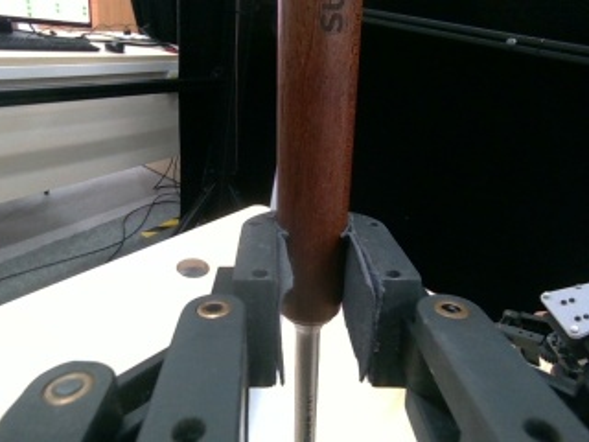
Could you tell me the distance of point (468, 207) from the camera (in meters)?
1.250

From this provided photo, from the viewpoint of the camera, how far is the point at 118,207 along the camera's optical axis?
1.830m

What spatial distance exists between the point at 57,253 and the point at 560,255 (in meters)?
1.671

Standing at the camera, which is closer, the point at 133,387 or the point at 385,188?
the point at 133,387

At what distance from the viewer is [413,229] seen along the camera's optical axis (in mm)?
1372

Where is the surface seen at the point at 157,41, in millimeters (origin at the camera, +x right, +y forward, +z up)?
(-636, 1801, 832)

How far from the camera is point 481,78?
1.134 m

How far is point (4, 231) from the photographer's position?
149.9 cm

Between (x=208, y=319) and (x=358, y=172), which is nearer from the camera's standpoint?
(x=208, y=319)

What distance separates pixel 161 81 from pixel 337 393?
108.0cm

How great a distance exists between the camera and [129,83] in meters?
1.116

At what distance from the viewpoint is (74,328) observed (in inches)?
17.35

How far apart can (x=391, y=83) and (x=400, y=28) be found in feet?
0.520

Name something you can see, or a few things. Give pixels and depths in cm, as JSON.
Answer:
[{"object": "handle", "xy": [317, 139], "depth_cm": 8.8}]

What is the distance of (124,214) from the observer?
1.788m

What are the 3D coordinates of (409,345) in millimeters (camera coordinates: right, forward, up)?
(22, 77, -24)

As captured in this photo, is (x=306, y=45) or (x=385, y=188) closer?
(x=306, y=45)

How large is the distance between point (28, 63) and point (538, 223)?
1574 millimetres
